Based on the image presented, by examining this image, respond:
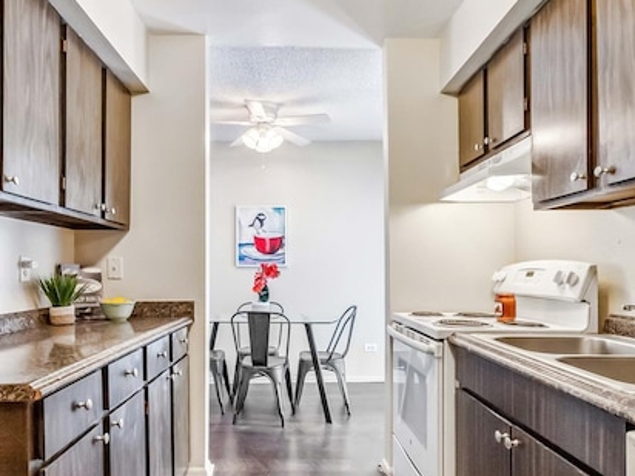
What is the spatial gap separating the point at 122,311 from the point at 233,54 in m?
1.77

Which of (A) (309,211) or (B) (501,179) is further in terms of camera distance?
(A) (309,211)

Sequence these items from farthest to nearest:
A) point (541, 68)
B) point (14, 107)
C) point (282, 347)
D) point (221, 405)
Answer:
point (282, 347) > point (221, 405) > point (541, 68) > point (14, 107)

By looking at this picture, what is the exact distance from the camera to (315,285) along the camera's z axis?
17.1 feet

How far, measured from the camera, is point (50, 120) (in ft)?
6.19

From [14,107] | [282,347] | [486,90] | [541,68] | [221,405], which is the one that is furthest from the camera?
[282,347]

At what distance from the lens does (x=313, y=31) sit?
9.31 ft

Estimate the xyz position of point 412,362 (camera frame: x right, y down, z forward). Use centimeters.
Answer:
(43, 57, 231)

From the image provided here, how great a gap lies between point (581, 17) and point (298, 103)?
2.75m

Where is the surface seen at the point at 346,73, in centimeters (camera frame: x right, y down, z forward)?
(19, -114, 361)

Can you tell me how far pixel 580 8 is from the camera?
1.73m

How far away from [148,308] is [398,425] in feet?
4.83

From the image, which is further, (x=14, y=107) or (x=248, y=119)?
(x=248, y=119)

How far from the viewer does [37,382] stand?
1042 mm

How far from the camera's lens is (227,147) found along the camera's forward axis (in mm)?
5202

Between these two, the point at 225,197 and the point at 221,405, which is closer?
the point at 221,405

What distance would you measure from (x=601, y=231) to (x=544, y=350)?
575 mm

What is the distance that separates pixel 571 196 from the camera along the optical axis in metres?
1.77

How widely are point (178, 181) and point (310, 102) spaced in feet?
5.76

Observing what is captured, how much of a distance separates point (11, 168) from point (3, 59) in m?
0.33

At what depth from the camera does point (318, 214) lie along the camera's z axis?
5.27m

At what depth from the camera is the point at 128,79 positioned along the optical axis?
2669 mm

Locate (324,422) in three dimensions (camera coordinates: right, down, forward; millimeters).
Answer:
(50, 1394, 3754)
